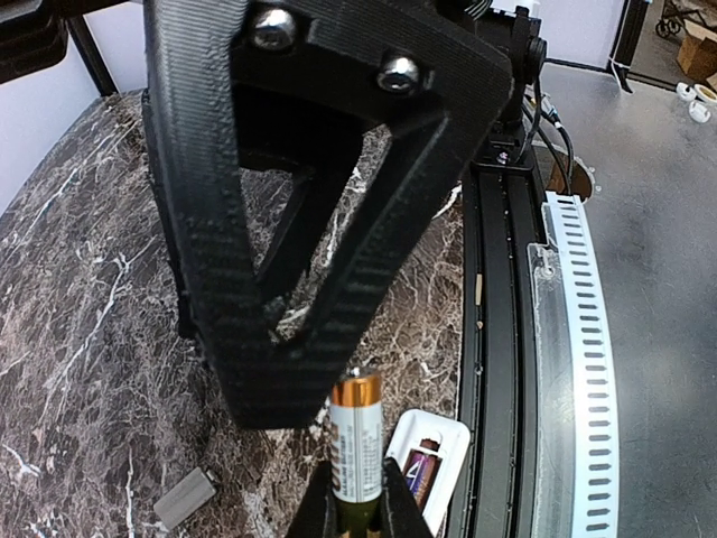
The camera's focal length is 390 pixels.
Is the battery at (355, 439) in excess of 3.1 cm from the lens? yes
Which has the larger distance to the camera, the surface at (132, 328) or the surface at (129, 241)? Answer in a sentence. That would be the surface at (129, 241).
closer one? the surface at (622, 457) / the surface at (317, 484)
Answer in a sentence. The surface at (317, 484) is closer.
I want the depth gap: how far behind the surface at (381, 263) is the surface at (277, 285)? Tell me briefly. 4.1 cm behind.
I need to know: is the surface at (290, 452) over 10 cm from the camera? yes
how far is it the surface at (129, 241) to the surface at (290, 452)
Tell me briefly. ~28.7 cm
